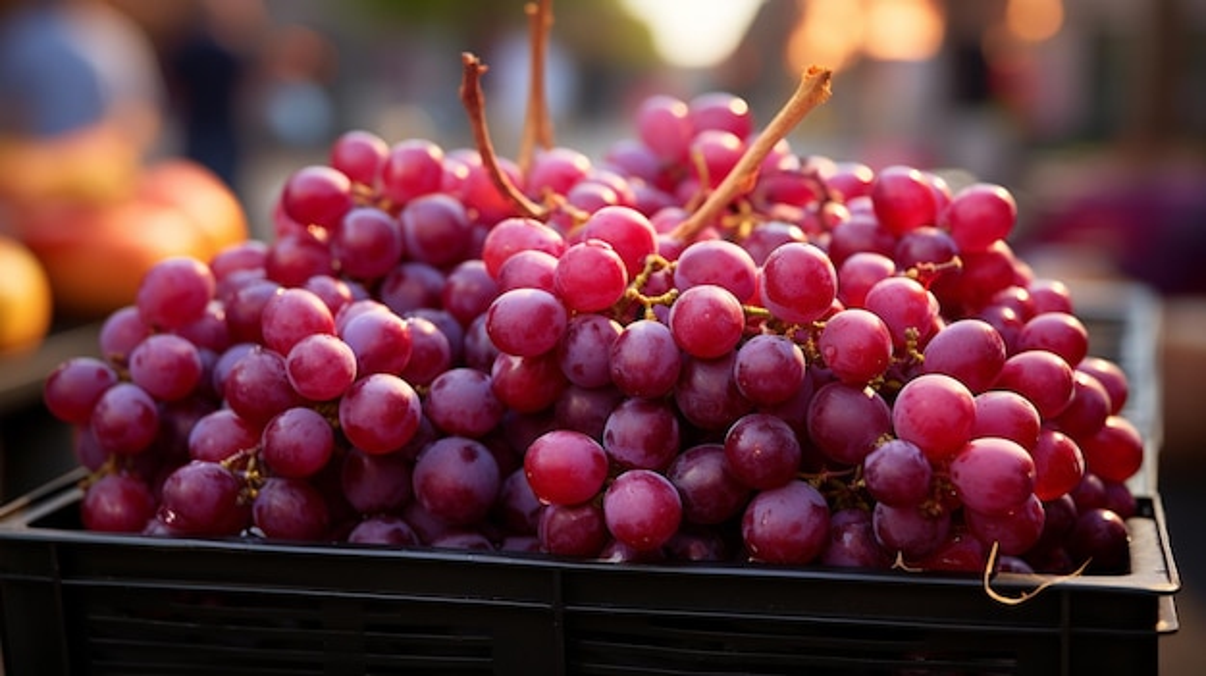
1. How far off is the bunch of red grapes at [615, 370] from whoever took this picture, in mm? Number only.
492
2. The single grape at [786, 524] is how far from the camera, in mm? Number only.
480
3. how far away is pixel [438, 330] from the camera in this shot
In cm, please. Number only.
53.6
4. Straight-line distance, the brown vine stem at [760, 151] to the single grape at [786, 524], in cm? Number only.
11.9
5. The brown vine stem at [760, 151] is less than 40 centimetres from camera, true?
no
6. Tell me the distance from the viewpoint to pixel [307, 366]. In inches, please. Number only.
19.8
